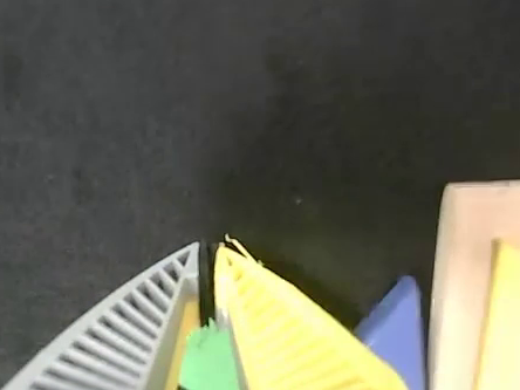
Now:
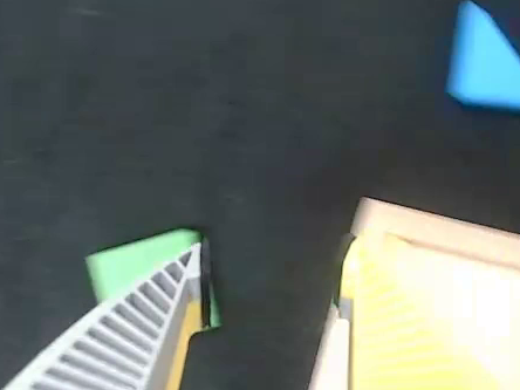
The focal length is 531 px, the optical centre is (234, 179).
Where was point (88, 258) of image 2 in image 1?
hidden
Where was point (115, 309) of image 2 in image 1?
on the gripper
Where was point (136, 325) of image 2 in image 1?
on the gripper
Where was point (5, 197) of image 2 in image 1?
[0, 254]
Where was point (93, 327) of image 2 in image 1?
on the gripper
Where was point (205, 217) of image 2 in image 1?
[290, 248]
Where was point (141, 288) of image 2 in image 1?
on the gripper
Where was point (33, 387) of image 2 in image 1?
on the gripper
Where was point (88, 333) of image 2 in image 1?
on the gripper
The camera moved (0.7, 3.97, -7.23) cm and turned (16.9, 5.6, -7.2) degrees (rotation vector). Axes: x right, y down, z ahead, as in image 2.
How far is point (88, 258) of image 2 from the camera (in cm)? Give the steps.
Match in image 1: hidden, so can't triangulate
Depth: about 18.7 cm
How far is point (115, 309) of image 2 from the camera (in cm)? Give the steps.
Match in image 1: it moves with the camera, so can't triangulate
Depth: about 10.3 cm
